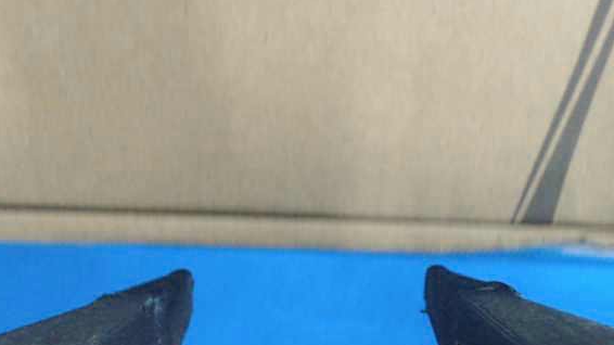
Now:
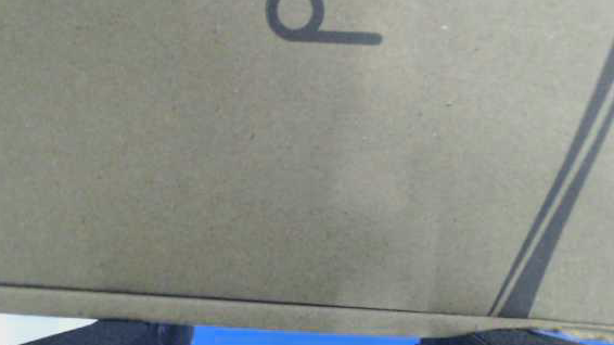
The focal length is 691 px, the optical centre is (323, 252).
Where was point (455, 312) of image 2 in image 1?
moved
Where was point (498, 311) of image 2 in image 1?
moved
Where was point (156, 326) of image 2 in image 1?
on the gripper
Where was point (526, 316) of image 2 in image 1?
moved
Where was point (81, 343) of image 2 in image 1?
on the gripper
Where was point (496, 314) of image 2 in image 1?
moved
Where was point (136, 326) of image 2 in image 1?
on the gripper
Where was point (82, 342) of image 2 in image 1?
on the gripper
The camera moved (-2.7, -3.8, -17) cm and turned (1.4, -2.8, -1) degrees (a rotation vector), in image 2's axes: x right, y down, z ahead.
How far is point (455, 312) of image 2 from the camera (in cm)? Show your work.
Same point in image 1: it moved, so can't triangulate
Depth by eye ≈ 12.7 cm
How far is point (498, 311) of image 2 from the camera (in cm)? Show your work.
Same point in image 1: it moved, so can't triangulate
Depth by eye ≈ 12.4 cm
